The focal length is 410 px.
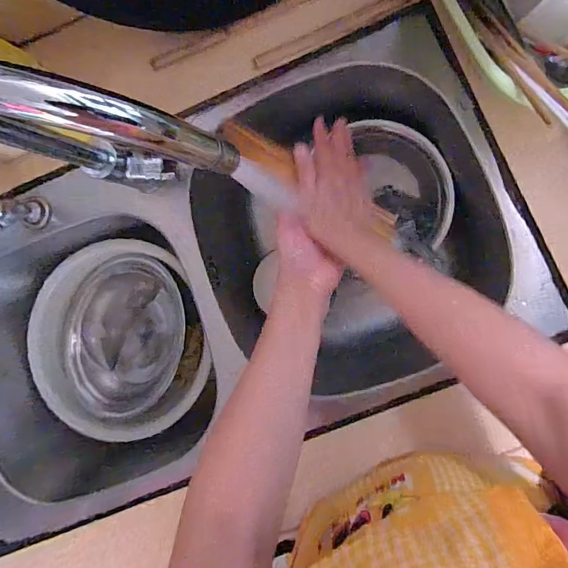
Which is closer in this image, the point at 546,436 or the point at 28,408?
the point at 546,436

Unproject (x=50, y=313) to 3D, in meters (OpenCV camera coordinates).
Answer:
(-0.357, 0.034, 0.688)

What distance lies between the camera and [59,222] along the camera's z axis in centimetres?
58.0

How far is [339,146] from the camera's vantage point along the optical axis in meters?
0.445

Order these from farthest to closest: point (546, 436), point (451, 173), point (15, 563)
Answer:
1. point (15, 563)
2. point (451, 173)
3. point (546, 436)

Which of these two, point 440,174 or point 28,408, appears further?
point 28,408

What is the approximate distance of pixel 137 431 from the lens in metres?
0.635

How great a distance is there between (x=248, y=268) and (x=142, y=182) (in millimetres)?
184

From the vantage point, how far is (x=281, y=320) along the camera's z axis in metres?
0.398

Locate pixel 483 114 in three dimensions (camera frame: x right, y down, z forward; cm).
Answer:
(23.9, -20.3, 43.6)

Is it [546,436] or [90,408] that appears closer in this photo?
[546,436]

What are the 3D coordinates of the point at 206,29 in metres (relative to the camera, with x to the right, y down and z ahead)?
(-0.098, -0.328, 0.480)

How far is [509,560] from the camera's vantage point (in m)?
0.211

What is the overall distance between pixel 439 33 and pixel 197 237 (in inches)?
15.62

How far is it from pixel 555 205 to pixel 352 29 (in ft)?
1.058

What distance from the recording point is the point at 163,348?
0.657 meters

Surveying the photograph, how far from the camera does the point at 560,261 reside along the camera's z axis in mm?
436

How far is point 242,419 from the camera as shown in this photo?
365 mm

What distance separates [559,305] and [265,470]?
355mm

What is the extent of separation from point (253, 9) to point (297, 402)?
1.505 feet

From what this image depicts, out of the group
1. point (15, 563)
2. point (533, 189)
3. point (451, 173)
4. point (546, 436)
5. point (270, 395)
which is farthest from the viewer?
point (15, 563)

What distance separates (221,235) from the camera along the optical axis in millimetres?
558

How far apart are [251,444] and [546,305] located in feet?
1.129
